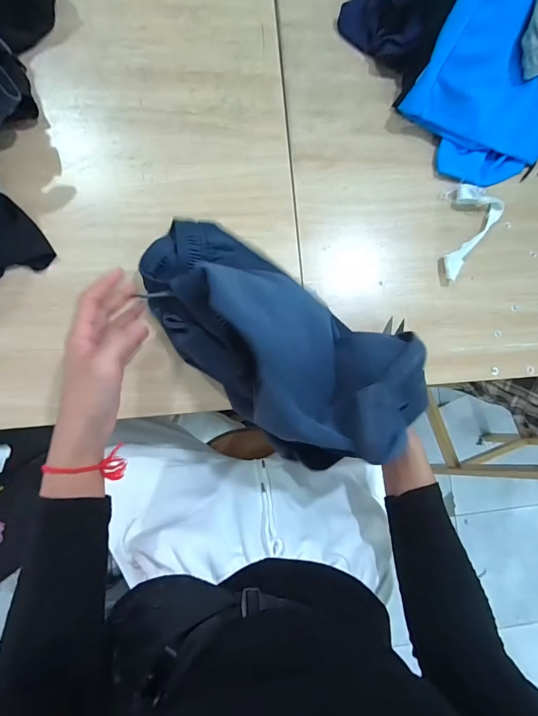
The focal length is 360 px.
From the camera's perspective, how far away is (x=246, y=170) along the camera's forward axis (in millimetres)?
567

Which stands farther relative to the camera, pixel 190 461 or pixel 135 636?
pixel 190 461

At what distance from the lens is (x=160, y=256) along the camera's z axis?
19.47 inches

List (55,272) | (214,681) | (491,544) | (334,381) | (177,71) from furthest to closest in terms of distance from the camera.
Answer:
(491,544), (177,71), (55,272), (334,381), (214,681)

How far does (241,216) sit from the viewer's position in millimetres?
554

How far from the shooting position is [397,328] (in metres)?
0.502

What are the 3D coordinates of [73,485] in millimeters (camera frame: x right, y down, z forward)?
(-192, 125, 357)

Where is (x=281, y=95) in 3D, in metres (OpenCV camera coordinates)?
(0.020, -0.421, 0.583)

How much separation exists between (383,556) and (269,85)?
71.9cm

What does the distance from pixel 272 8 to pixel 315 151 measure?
10.25 inches

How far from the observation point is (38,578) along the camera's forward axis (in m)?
0.334

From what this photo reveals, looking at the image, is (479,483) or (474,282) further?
(479,483)

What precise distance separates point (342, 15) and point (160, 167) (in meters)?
0.396

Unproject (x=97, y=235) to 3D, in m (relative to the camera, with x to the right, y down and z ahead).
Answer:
(-0.244, -0.175, 0.520)

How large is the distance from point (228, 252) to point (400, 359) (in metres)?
0.272

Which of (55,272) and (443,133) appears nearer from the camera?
(55,272)

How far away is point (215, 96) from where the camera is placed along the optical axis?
22.46 inches

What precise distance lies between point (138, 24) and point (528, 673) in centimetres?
210.1

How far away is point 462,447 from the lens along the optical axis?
1.412 m

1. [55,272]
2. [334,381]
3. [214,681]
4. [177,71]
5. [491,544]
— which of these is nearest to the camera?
[214,681]

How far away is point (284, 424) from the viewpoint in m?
0.411

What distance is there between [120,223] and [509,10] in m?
0.617

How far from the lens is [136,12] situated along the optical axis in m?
0.572
